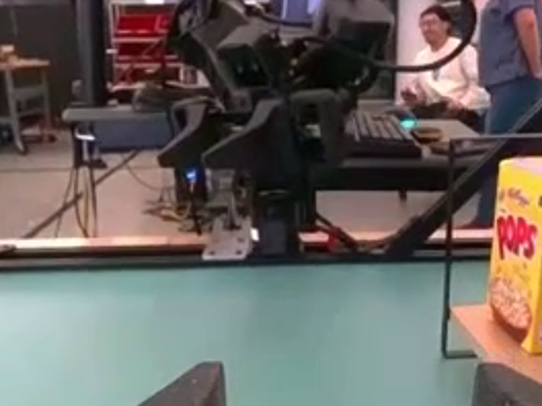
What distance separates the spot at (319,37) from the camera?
60.5 centimeters
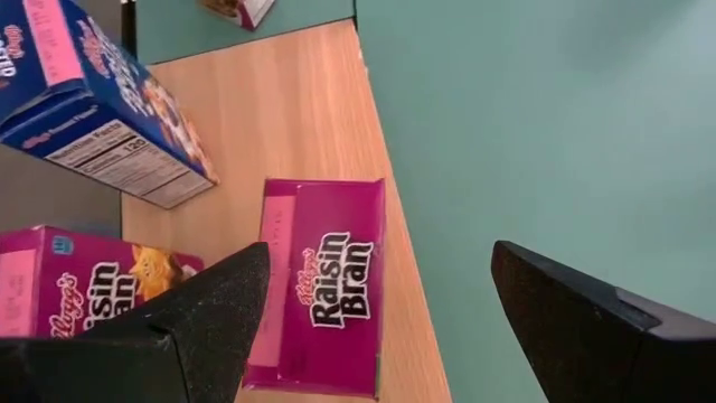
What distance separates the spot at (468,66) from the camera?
33.8 centimeters
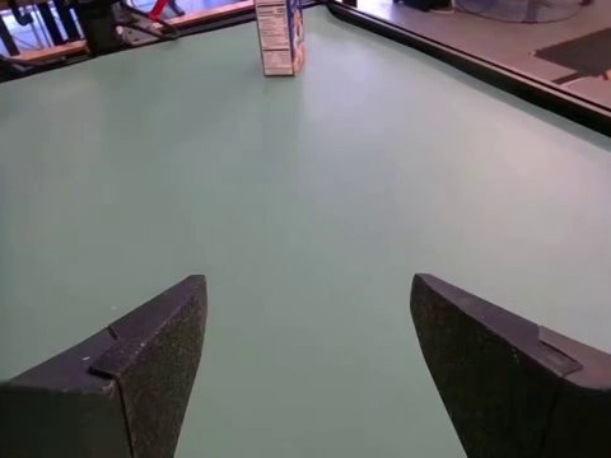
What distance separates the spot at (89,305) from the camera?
28.6 centimeters
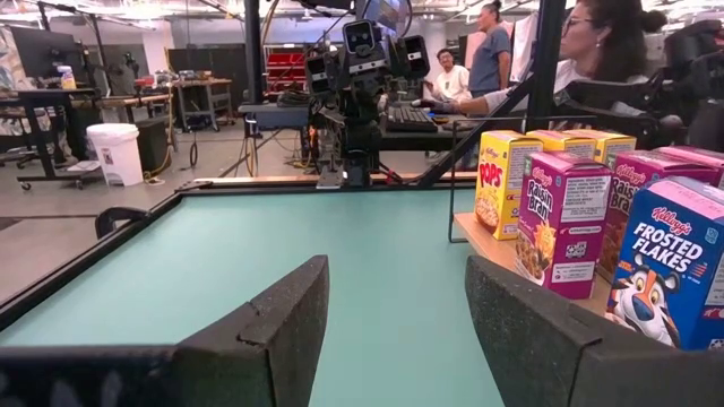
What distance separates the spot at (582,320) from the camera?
6.6 centimeters
